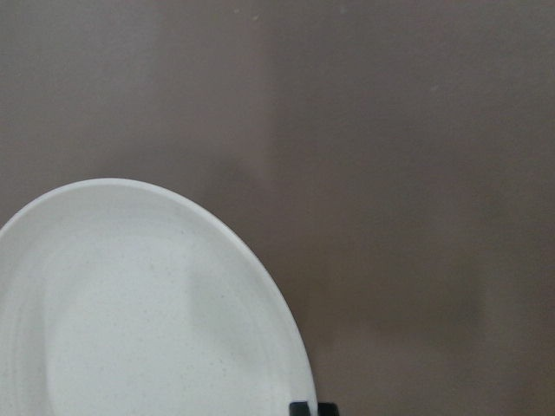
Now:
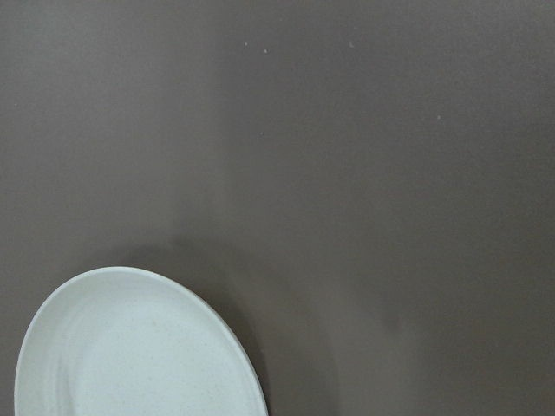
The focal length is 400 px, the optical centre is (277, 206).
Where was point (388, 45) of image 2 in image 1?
[317, 50]
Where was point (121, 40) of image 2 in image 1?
[84, 36]
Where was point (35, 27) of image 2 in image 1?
[11, 21]
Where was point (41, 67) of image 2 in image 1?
[15, 60]
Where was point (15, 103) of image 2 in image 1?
out of view
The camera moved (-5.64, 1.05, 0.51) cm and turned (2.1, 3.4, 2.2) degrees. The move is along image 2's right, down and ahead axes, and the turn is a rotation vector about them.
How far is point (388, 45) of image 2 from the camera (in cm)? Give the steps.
Same point in image 1: (317, 50)
Lens distortion: small
Without the rotation = (317, 50) rotated by (-2.1, -3.4, -2.2) degrees = (287, 66)
Shift in x = 287 − 388 = -101 px
Pixels from centre = 287 − 277 = 10 px
Depth = (focal length × move right − pixels from centre × move ahead) ÷ shift = (400 × (-5.64) − 10 × 0.51) ÷ (-101) = (-2256 − 5.1) ÷ (-101) = -2261.1 ÷ (-101) = 22.4 cm
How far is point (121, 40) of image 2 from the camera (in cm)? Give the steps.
Same point in image 1: (84, 36)
Lens distortion: small
Without the rotation = (84, 36) rotated by (-2.1, -3.4, -2.2) degrees = (51, 56)
Shift in x = 51 − 121 = -70 px
Pixels from centre = 51 − 277 = -226 px
Depth = (focal length × move right − pixels from centre × move ahead) ÷ shift = (400 × (-5.64) − (-226) × 0.51) ÷ (-70) = (-2256 − (-115.26)) ÷ (-70) = -2140.74 ÷ (-70) = 30.6 cm
